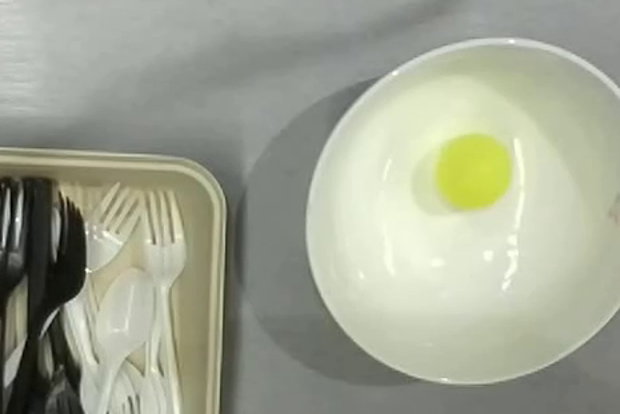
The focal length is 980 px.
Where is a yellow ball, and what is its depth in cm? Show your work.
Pixel: (472, 172)
Edges: (435, 171), (511, 171)
Size in pixels = 511 − 435 = 76 px
Real size ≈ 4.1 cm
Depth = focal length × real size ÷ size in pixels = 980 × 4.1 ÷ 76 = 52.9 cm
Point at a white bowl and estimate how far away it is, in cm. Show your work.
Pixel: (467, 293)
Edges: (482, 40), (482, 382)
Size in pixels = 382 − 40 = 342 px
Real size ≈ 17.7 cm
Depth = focal length × real size ÷ size in pixels = 980 × 17.7 ÷ 342 = 50.7 cm
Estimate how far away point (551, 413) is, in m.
0.618
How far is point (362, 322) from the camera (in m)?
0.523
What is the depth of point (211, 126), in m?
0.538
